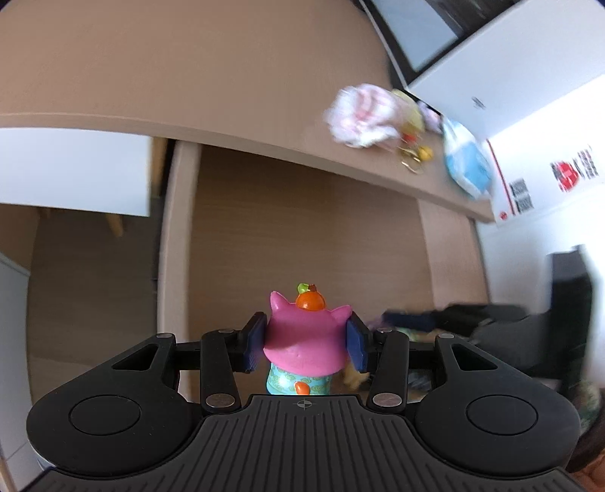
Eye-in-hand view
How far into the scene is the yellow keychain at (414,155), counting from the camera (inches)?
10.6 inches
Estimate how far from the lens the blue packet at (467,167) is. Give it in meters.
0.278 meters
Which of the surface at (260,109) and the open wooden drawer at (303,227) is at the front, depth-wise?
the surface at (260,109)
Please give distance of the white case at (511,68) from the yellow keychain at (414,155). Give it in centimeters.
18.7 centimeters
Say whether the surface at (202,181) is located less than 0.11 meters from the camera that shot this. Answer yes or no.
no
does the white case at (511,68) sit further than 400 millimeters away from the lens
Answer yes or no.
no
